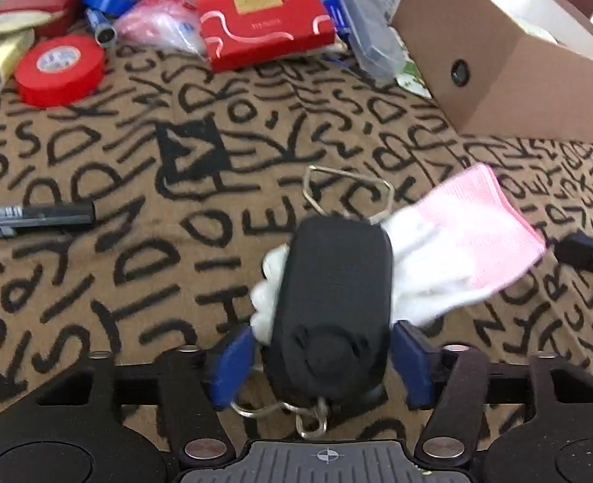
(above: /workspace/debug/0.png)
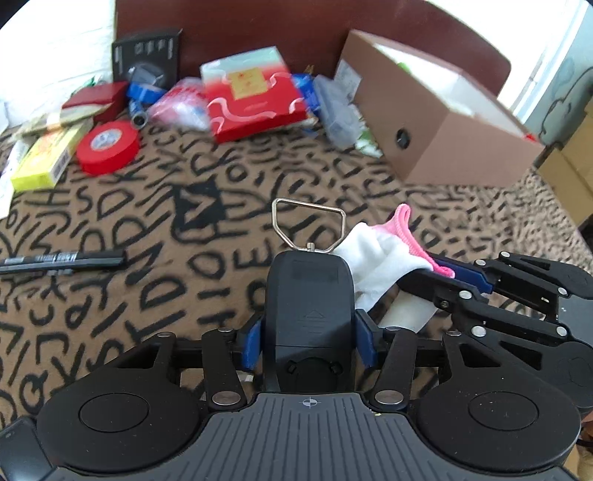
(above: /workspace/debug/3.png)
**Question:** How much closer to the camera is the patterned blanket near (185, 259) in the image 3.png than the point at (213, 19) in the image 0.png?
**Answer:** 0.100m

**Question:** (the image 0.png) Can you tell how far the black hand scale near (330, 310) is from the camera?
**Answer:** roughly 0.137m

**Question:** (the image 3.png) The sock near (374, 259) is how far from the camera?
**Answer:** roughly 0.167m

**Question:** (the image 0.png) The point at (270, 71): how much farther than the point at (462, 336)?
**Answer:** roughly 0.107m

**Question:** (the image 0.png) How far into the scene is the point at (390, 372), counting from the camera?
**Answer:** roughly 0.190m

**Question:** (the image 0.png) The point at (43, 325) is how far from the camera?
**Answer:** roughly 0.166m

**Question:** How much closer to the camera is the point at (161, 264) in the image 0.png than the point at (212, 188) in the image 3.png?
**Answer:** 0.036m

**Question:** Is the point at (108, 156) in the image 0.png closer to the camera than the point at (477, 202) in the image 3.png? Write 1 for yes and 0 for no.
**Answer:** 1

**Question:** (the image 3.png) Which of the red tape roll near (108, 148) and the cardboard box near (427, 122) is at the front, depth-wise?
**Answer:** the red tape roll

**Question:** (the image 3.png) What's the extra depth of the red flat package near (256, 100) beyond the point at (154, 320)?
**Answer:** roughly 0.107m

